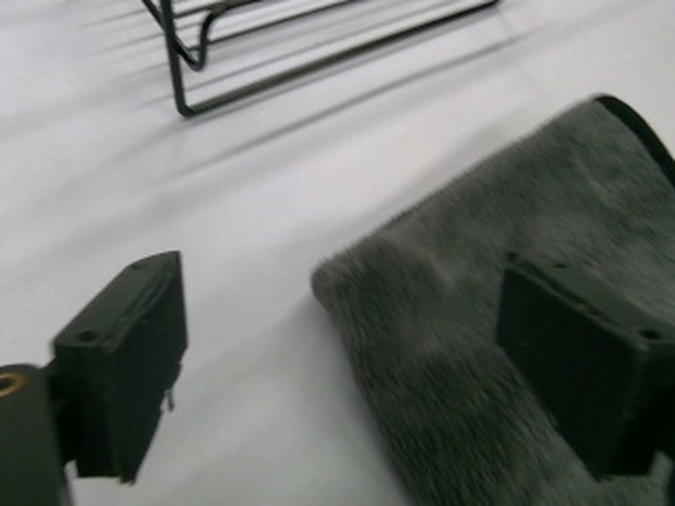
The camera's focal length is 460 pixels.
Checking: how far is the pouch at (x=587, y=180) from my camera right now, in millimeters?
178mm
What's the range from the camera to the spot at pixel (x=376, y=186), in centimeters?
19.3cm
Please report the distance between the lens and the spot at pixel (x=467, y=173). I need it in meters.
0.177m
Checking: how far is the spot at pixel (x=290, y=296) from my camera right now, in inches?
6.4in
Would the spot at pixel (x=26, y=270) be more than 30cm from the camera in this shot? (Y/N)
N
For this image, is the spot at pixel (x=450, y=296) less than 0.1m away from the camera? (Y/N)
N
